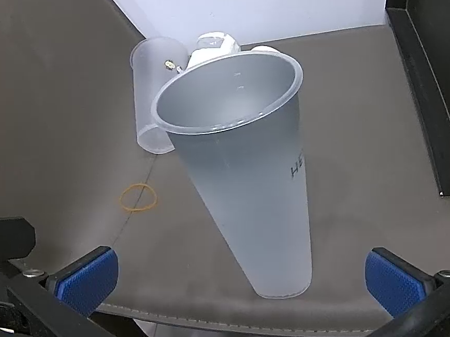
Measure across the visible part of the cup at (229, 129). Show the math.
True span ≈ 13.4 cm
Edge pixels: (226, 56), (236, 259)
Span in pixels = √((236 − 226)² + (259 − 56)²) = 203 px
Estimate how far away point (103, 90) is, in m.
0.490
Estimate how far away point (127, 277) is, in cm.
36.3
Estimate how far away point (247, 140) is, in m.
0.182
